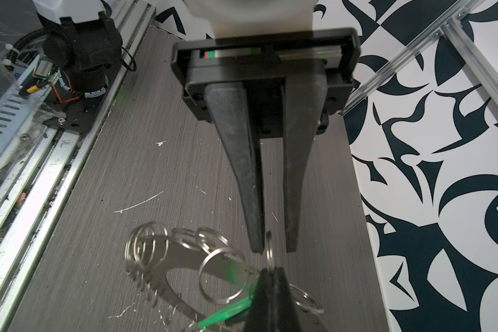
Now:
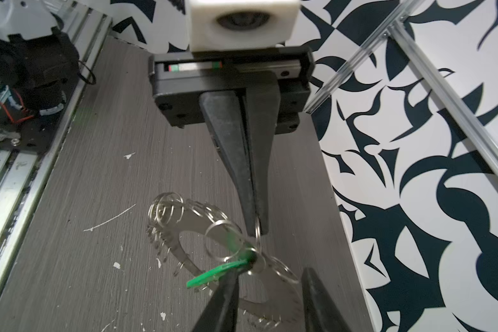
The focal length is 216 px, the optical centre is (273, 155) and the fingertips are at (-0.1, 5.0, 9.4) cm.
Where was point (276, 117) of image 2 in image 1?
[319, 112]
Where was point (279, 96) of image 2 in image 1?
[325, 88]
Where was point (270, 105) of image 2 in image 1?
[312, 98]
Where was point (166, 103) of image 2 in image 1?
[199, 93]
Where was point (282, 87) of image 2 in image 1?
[328, 78]
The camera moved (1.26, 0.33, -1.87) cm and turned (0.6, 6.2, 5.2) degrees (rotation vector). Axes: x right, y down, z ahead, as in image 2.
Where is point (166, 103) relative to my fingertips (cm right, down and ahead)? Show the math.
Same point in image 1: (199, 93)
Lens distortion: small
Corrected for the turn = (199, 93) rotated by (-0.6, -6.2, -5.2) degrees = (166, 101)
Disparity in y = 101 − 103 = -2 px, too small to triangulate
Depth by eye ≈ 12.8 cm
Right of the camera ≈ -6.3 cm
Down from the camera ≈ -2.9 cm
From the fingertips = (right, down, depth) − fingertips = (-6.3, -2.9, 12.8) − (-0.1, 5.0, 9.4) = (-6.2, -7.9, 3.4) cm
Between the fingers? no
